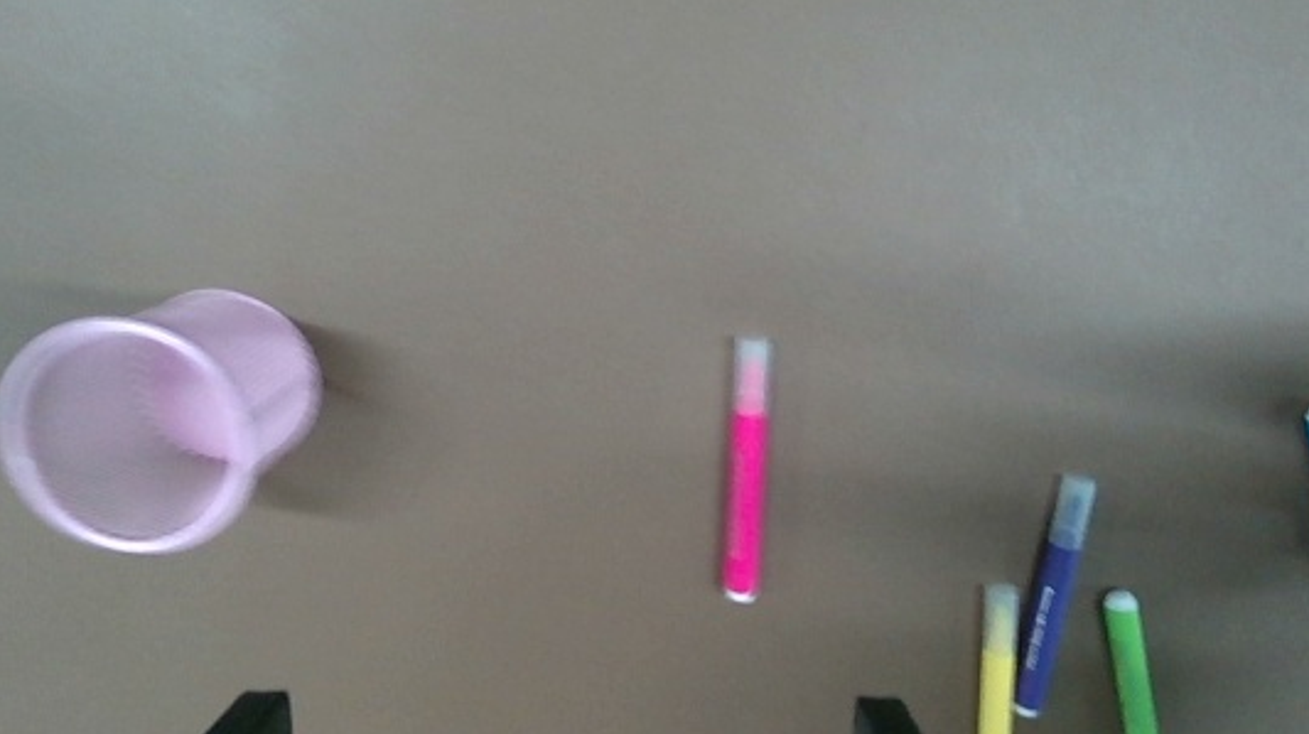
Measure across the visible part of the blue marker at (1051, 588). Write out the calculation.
True size ≈ 13.0 cm
Edge pixels: (1022, 715), (1078, 476)
Apparent size = sqrt((1078 - 1022)^2 + (715 - 476)^2) = 245 px
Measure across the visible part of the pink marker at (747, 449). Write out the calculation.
True size ≈ 13.0 cm
Edge pixels: (740, 600), (753, 340)
Apparent size = sqrt((753 - 740)^2 + (600 - 340)^2) = 260 px
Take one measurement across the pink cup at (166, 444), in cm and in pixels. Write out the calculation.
True size ≈ 8.9 cm
Edge pixels: (135, 316), (191, 545)
Apparent size = sqrt((191 - 135)^2 + (545 - 316)^2) = 236 px
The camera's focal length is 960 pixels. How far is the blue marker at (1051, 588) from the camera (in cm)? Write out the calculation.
Depth = focal length * true size / apparent size = 960 * 13.0 / 245 = 50.9 cm
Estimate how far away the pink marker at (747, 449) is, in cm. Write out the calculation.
Depth = focal length * true size / apparent size = 960 * 13.0 / 260 = 48.0 cm
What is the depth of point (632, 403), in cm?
45.7
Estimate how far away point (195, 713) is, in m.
0.490
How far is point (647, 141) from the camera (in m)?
0.427
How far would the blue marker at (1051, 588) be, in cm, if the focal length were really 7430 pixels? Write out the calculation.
Depth = focal length * true size / apparent size = 7430 * 13.0 / 245 = 394.2 cm
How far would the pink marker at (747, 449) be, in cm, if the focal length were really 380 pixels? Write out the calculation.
Depth = focal length * true size / apparent size = 380 * 13.0 / 260 = 19.0 cm
